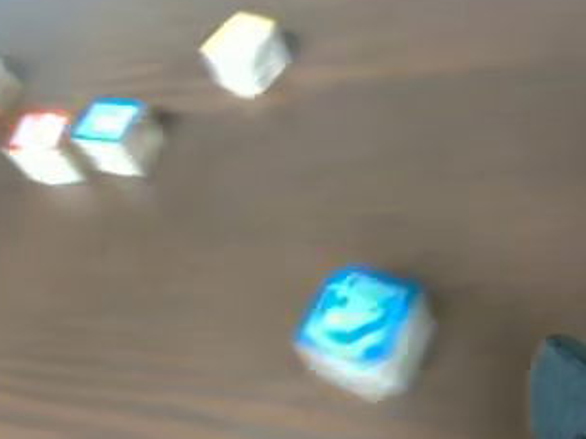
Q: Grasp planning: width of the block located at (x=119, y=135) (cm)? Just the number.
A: 4.5
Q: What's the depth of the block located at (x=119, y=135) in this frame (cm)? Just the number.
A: 32.9
